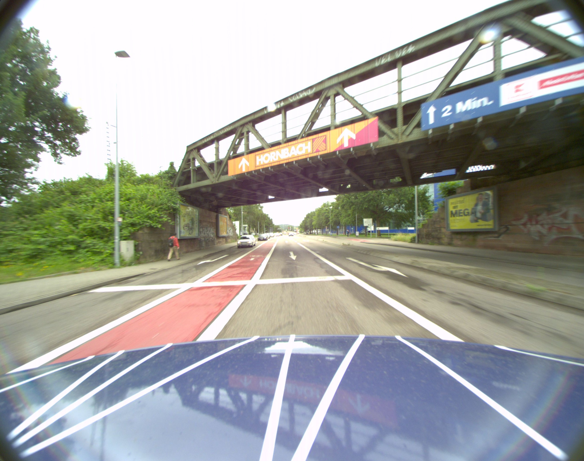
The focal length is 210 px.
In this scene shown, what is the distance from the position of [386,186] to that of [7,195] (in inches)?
1065

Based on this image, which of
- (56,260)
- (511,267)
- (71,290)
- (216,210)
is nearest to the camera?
(71,290)

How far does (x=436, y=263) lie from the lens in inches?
325

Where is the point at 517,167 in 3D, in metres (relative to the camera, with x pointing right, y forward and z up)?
(14.15, 12.95, 4.10)

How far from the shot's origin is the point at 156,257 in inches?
503

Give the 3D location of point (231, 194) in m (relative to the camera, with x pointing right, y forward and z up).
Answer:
(-5.77, 19.26, 3.58)

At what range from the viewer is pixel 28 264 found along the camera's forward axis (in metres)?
8.68

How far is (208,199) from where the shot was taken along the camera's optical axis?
20379mm

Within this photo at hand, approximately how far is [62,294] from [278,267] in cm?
702

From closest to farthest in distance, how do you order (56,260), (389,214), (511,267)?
(511,267)
(56,260)
(389,214)

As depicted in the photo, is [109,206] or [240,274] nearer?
[240,274]

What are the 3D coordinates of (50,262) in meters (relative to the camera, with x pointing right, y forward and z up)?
(-10.52, 8.89, -1.30)

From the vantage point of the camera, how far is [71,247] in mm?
9906

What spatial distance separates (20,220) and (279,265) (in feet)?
45.3

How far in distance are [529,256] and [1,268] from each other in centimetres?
2405

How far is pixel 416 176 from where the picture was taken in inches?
623

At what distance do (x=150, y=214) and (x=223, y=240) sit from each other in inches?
612

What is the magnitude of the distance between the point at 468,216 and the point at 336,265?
40.6 ft

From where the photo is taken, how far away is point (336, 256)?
12.4 m

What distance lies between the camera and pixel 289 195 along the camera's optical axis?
72.5ft

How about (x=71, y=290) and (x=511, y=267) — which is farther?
(x=511, y=267)

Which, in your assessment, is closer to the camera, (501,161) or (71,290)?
(71,290)

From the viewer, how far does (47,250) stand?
9136mm
